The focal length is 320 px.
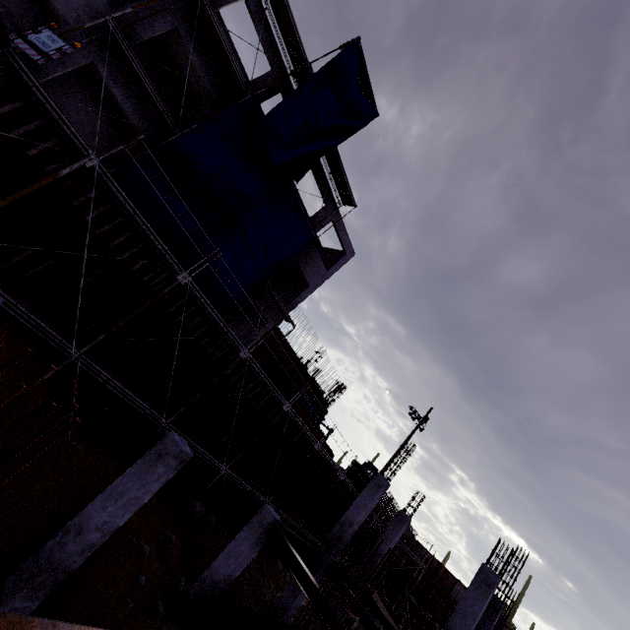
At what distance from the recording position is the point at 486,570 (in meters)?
11.2

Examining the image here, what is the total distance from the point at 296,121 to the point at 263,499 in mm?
19661

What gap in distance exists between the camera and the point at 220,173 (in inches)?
591

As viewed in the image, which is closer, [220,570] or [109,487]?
[109,487]

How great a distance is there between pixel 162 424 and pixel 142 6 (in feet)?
51.2

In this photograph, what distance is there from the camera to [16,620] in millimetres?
2000

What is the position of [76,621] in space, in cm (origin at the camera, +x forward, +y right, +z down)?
(696, -527, 677)

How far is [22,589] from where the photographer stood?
6258mm

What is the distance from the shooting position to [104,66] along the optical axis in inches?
504

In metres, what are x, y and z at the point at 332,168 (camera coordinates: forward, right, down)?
(20.25, 1.11, -9.40)

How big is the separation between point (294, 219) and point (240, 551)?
609 inches

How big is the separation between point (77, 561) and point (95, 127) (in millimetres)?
18676

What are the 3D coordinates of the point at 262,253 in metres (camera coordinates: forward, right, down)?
(17.56, -2.94, -3.43)

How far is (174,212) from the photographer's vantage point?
14281mm

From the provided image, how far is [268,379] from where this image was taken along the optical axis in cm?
1412

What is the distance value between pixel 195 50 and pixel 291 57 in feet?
16.7

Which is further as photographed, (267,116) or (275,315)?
(275,315)

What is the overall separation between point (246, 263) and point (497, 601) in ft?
64.8

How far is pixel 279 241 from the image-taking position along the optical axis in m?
18.0

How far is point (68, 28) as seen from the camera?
1191 cm

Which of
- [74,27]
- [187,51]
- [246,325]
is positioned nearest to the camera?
[74,27]

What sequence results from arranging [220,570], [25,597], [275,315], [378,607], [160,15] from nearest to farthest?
[25,597]
[220,570]
[160,15]
[378,607]
[275,315]
